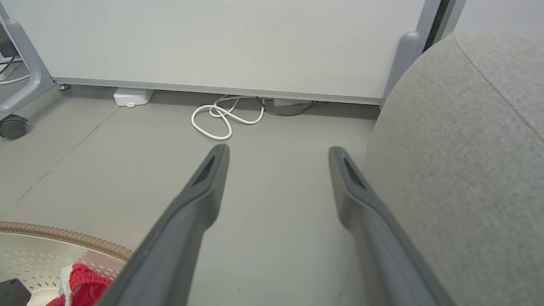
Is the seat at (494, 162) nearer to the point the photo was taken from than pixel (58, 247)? yes
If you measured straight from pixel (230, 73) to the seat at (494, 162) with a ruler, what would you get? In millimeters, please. Straight line: 578 mm.
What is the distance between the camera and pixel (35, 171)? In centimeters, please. 56.9 cm, roughly.
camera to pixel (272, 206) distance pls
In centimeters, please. Roughly 49.5 cm.
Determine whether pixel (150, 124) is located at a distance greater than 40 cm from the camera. yes
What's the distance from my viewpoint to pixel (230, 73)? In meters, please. Somewhere near 0.624 m.
